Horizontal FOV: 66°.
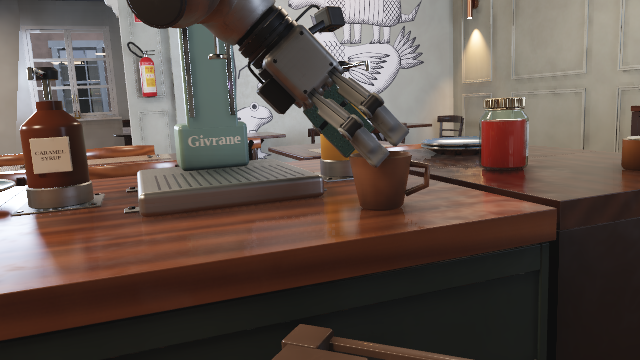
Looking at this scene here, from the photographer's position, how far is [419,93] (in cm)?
548.9

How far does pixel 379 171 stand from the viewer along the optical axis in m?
0.532

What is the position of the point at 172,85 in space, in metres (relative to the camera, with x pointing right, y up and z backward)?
(-1.366, 0.875, -4.573)

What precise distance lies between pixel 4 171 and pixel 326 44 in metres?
3.344

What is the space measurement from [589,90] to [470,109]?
1517mm

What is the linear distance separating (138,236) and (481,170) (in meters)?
0.549

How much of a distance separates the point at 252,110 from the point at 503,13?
2607 mm

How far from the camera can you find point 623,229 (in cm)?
59.8

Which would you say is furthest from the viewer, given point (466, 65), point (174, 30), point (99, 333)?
point (466, 65)

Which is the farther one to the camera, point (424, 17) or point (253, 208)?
point (424, 17)

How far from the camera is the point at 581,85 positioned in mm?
4023

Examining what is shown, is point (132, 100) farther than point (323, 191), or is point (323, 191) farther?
point (132, 100)

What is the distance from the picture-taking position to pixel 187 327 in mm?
406

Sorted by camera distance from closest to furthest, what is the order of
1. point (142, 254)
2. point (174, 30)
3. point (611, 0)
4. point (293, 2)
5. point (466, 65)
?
point (142, 254), point (611, 0), point (174, 30), point (293, 2), point (466, 65)

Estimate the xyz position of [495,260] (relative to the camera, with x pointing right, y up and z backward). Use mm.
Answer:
(181, -83, -509)

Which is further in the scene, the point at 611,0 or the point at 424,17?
the point at 424,17

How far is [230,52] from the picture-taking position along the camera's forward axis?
73.3 centimetres

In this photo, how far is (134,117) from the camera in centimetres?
449.4

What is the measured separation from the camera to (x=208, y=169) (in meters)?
0.754

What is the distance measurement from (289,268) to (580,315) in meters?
0.386

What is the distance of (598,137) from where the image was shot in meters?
3.923

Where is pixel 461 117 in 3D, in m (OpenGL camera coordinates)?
(1.452, 0.641, -5.069)

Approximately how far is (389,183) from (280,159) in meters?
4.520
